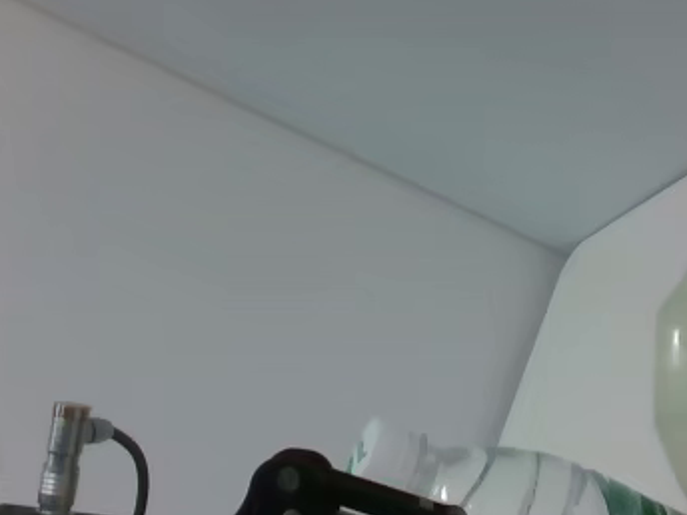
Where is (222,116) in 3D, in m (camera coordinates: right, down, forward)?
(-0.092, -0.107, 0.924)

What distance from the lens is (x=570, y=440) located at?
2.470 feet

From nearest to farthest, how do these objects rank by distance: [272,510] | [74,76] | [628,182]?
1. [272,510]
2. [628,182]
3. [74,76]

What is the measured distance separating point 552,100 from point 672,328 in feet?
0.837

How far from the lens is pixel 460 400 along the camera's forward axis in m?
0.914

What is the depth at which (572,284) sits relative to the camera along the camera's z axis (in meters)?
0.897

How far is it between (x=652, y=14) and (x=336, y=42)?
22.5cm

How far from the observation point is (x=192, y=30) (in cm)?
84.8

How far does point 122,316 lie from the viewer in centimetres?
87.0

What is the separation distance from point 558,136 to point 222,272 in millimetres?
268

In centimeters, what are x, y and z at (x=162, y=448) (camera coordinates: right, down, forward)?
(-12.8, 13.5, 85.5)

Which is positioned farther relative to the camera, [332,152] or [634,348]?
[332,152]

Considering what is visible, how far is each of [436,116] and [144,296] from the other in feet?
0.810

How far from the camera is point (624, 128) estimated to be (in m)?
0.747

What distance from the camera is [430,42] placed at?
2.432 feet

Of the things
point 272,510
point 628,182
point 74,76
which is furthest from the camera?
point 74,76

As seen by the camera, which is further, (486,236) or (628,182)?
(486,236)

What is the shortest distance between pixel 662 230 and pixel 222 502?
1.170 ft

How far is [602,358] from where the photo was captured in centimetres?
76.6

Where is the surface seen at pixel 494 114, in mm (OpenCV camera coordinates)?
(99, -94, 795)

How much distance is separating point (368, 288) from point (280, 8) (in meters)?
0.238

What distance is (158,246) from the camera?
0.888 metres
